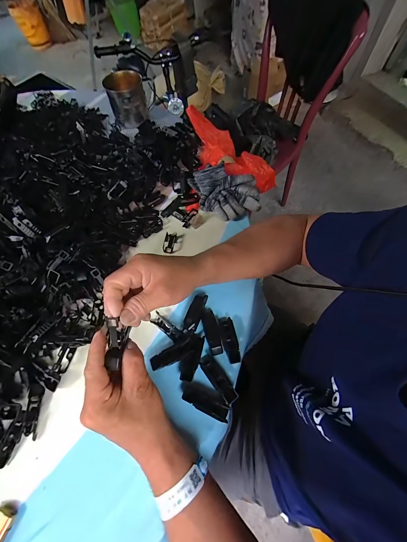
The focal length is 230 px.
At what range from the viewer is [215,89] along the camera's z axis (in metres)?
2.040

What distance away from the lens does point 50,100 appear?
2.236 feet

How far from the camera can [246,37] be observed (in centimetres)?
207.6

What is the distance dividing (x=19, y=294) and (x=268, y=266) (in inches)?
15.45

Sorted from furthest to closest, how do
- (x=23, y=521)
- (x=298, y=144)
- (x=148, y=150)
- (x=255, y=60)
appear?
(x=255, y=60) → (x=298, y=144) → (x=148, y=150) → (x=23, y=521)

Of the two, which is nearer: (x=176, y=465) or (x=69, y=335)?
(x=176, y=465)

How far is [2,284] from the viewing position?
355 millimetres

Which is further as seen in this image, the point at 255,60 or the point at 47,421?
the point at 255,60

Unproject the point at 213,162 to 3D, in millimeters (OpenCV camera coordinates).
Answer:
(22, -241, 521)

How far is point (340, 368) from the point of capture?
30.7 cm

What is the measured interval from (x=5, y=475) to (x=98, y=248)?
323 mm

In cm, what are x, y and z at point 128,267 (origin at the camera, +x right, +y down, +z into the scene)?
(-8.6, -0.4, 26.9)

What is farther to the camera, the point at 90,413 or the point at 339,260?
the point at 339,260

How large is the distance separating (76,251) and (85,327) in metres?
0.130

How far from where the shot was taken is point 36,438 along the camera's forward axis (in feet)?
1.019

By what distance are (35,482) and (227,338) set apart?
0.984ft

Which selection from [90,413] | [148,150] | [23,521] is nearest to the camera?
[90,413]

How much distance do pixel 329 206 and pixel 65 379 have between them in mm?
1800

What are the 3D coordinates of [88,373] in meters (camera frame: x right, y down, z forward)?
(-0.122, 0.108, 0.248)

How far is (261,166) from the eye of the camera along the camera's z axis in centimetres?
47.6

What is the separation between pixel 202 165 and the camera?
0.523 metres

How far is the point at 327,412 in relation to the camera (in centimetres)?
29.1

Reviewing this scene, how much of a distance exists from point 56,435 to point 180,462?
0.180 metres
